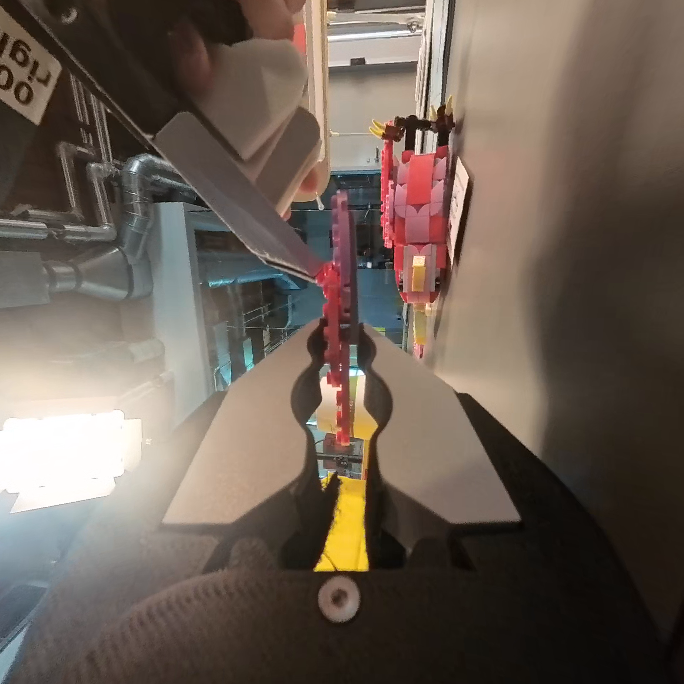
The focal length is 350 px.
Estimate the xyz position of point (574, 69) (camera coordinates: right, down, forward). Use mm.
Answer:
(55, -64, 87)

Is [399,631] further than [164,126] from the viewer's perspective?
No

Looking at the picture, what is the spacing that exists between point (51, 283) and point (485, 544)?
2.986 meters

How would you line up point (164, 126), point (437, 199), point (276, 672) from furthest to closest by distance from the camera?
point (437, 199) → point (164, 126) → point (276, 672)

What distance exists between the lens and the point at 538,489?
0.068 meters

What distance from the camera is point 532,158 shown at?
0.108 metres

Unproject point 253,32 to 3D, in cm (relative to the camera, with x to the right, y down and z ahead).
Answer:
(-3.0, -10.4, 12.5)

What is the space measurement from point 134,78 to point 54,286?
2898 millimetres

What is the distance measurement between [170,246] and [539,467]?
3.478 m

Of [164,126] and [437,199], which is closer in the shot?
[164,126]

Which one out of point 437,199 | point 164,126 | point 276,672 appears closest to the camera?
point 276,672

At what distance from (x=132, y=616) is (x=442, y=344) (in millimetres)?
229

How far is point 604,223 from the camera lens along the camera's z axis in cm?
6.9

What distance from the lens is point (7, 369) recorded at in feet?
6.857

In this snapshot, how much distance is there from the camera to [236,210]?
12.4 centimetres

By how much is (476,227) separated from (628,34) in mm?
105

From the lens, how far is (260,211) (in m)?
0.123

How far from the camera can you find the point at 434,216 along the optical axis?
9.37 inches

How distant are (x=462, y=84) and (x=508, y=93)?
123 millimetres

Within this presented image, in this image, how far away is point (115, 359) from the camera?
2712mm

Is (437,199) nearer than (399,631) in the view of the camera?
No

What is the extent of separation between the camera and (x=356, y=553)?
23.3 centimetres

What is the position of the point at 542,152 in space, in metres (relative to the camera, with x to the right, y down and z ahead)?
(0.057, -0.053, 0.101)
